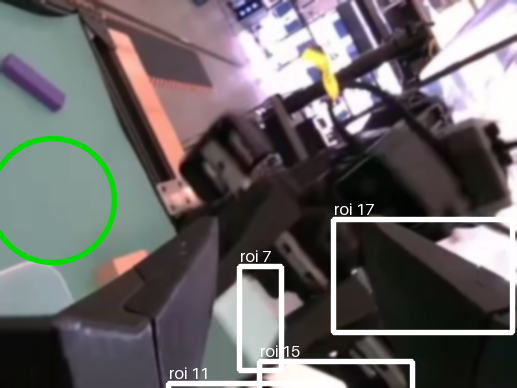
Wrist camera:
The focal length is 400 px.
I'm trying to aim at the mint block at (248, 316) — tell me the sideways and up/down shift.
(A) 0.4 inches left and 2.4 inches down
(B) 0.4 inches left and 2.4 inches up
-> A
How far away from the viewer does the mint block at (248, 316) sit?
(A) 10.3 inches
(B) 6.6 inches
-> B
